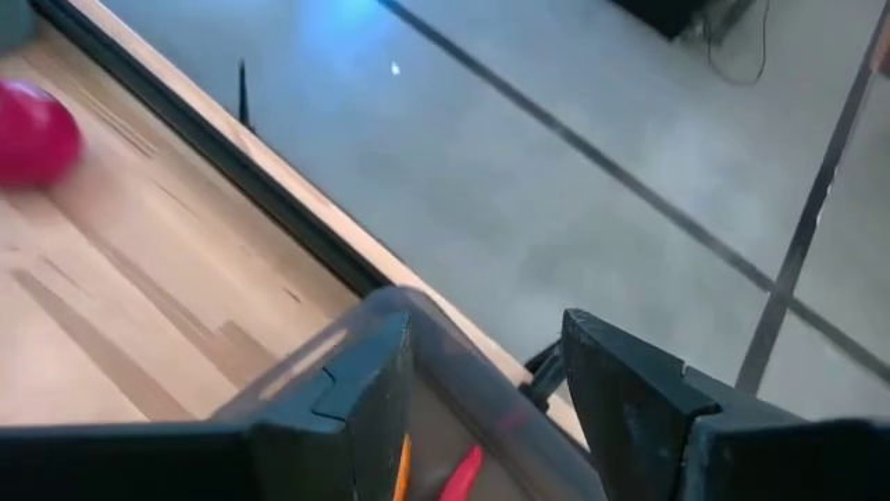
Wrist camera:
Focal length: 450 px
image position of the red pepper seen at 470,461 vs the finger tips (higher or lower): lower
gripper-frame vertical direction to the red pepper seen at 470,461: down
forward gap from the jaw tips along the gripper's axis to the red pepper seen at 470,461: 12.6 centimetres
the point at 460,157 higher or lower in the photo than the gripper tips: higher
